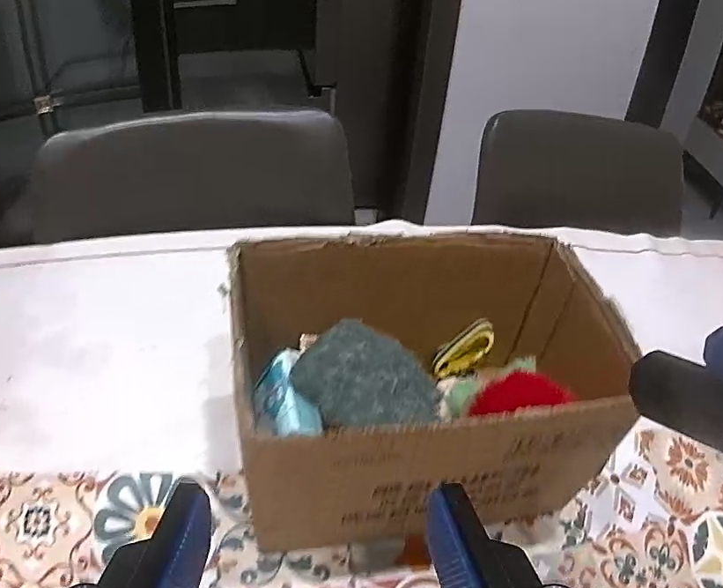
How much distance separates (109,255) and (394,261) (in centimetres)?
34.8

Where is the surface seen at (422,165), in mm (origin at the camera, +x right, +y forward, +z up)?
(176, 1519, 369)

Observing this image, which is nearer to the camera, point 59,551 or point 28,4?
point 59,551

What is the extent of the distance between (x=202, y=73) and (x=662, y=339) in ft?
9.690

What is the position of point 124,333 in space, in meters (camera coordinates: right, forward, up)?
(-0.217, 0.464, -0.033)

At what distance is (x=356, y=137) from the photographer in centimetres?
170.0

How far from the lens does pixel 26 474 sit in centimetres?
34.7

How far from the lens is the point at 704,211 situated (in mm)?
2293

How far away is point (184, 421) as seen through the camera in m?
0.403

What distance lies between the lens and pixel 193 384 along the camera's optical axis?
0.432 meters

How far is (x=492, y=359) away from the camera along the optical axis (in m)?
0.454

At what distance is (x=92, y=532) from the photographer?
32.4 centimetres

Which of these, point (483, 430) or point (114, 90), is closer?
point (483, 430)

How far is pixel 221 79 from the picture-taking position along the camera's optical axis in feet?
9.245

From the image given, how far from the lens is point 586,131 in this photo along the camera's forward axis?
0.681 metres

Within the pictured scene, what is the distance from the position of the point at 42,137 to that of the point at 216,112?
3.665 feet

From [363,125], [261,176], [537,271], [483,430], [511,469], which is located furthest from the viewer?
[363,125]

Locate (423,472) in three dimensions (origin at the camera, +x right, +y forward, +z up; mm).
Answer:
(34, 274, -93)

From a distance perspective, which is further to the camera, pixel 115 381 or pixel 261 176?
pixel 261 176

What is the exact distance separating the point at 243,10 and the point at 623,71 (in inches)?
88.67

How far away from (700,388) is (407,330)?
0.980ft

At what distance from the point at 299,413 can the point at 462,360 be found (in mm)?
142

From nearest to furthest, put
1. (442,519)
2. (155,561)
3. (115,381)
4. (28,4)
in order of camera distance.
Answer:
(155,561) → (442,519) → (115,381) → (28,4)
